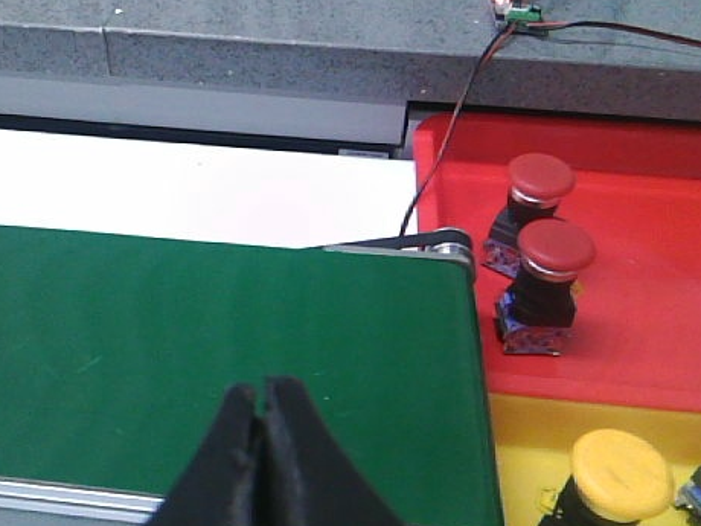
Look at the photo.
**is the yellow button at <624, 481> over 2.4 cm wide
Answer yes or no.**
yes

